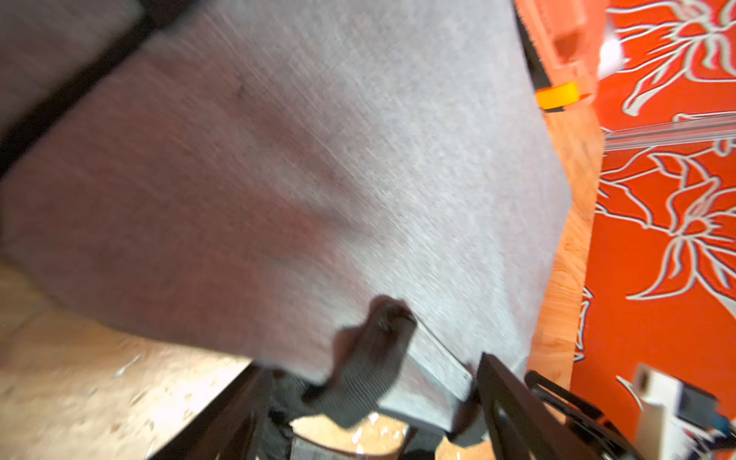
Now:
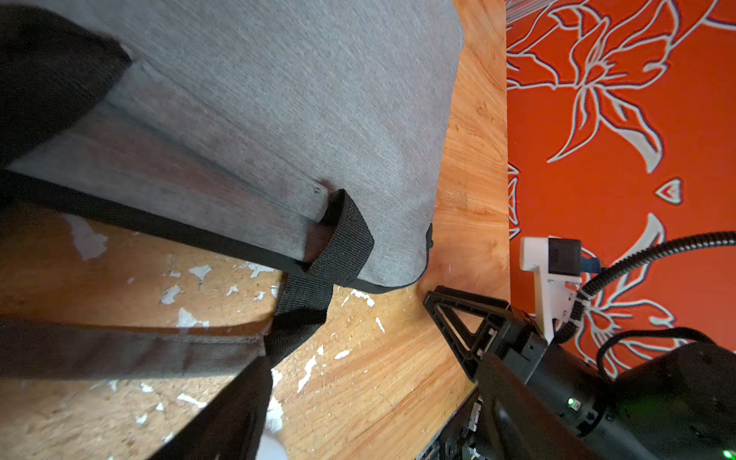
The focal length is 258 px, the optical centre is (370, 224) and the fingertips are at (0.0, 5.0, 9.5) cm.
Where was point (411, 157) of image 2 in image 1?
[520, 329]
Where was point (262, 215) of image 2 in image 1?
[439, 402]
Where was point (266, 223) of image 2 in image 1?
[441, 407]
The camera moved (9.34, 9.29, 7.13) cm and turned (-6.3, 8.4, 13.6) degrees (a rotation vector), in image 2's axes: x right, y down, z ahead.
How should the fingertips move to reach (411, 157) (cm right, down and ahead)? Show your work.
In image 1: (520, 329)
Lens distortion: small, but non-square pixels can throw off triangulation
Estimated depth ≈ 22.2 cm
Right of the camera ≈ 3.5 cm
Down from the camera ≈ -5.4 cm
From the fingertips = (right, down, depth) - fingertips = (3.5, -5.4, 22.2) - (0.0, 5.0, 9.5) = (3.5, -10.4, 12.7) cm
Between the fingers? no
